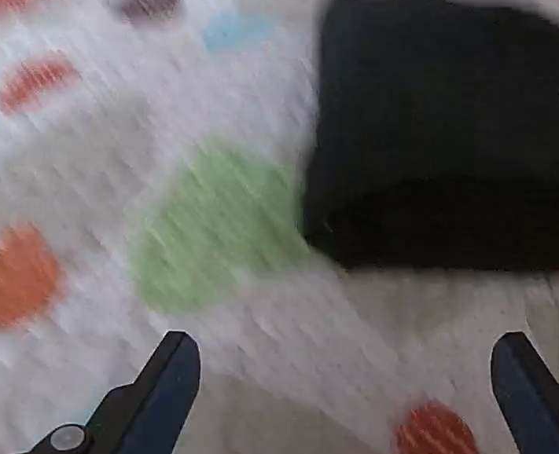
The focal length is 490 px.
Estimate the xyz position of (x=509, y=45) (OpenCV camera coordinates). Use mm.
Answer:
(107, -87, 199)

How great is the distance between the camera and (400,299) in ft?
0.57

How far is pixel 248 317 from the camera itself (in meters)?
0.17

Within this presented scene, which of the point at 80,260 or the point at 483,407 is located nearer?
the point at 483,407

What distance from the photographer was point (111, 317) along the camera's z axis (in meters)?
0.18

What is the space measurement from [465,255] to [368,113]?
64mm

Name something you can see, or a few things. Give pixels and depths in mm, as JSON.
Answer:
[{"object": "black pants", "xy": [475, 137], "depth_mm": 156}, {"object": "heart-patterned quilt", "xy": [50, 152], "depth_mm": 247}]

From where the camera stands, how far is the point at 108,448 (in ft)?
0.24

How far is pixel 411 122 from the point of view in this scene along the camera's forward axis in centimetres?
16.0

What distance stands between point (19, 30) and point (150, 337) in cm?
31.5

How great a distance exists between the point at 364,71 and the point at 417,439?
14.0 cm

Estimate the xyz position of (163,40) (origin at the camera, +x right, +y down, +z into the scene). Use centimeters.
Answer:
(-8.4, -12.9, 31.5)

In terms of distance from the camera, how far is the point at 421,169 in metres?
0.15

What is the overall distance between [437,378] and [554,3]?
353 millimetres

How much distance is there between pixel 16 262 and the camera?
0.645 ft

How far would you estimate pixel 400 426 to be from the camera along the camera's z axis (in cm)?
14.2

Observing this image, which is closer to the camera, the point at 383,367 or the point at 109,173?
the point at 383,367

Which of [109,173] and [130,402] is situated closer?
[130,402]
